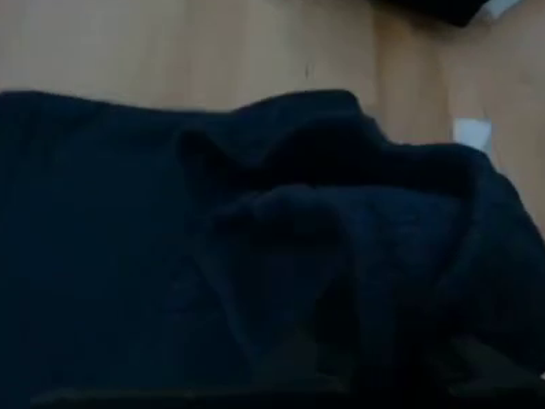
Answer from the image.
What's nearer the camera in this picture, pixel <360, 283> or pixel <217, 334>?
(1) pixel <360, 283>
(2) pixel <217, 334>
(1)
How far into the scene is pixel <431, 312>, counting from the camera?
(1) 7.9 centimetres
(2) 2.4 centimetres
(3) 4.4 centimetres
(1)
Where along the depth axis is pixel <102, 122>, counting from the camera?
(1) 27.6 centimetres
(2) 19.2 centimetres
(1)
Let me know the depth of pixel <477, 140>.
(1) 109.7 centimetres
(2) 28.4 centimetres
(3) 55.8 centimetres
(2)
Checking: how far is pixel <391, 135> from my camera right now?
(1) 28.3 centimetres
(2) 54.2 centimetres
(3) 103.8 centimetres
(1)
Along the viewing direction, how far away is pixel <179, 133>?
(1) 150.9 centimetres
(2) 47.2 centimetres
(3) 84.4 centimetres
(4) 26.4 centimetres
(4)
